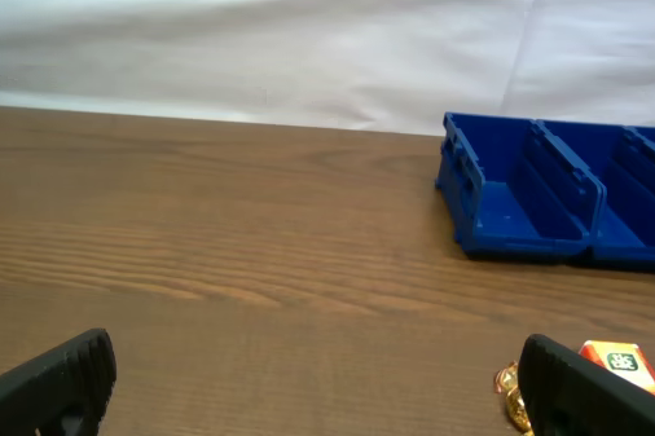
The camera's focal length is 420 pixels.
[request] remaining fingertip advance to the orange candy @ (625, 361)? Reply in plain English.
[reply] The along-axis distance from the fingertips to the orange candy @ (625, 361) works out to 15.0 cm.
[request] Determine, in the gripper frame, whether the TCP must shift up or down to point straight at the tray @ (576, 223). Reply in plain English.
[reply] In the gripper's own frame, pointing straight at the tray @ (576, 223) requires the gripper to move down.
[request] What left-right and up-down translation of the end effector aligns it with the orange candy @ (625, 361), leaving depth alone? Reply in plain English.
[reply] Lining the jaws up with the orange candy @ (625, 361) requires a translation of 20.9 cm to the right and 15.0 cm down.
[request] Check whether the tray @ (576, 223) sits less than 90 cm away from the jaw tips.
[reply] Yep
